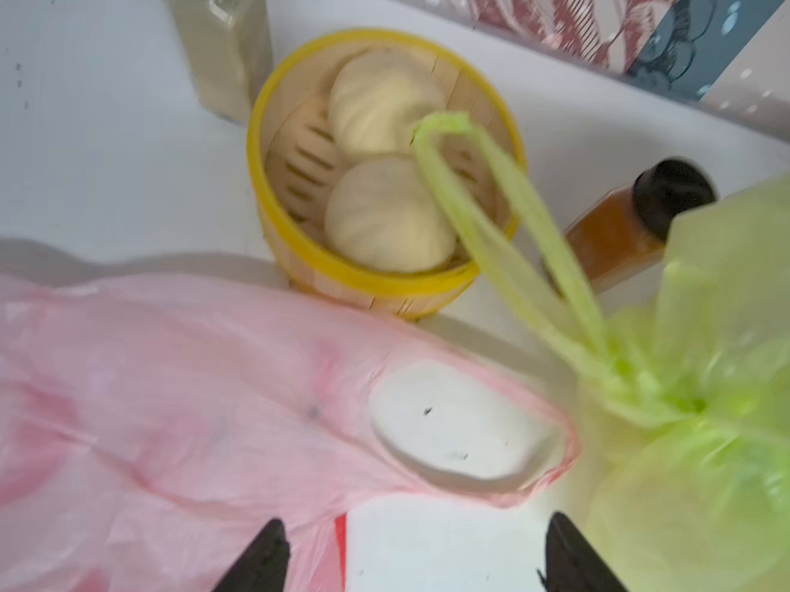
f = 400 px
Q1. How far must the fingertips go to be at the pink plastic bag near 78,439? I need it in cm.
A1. approx. 20.5 cm

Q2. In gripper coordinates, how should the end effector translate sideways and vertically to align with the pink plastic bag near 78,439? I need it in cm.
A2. left by 17.1 cm and down by 6.3 cm

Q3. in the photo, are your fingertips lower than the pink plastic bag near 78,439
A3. yes

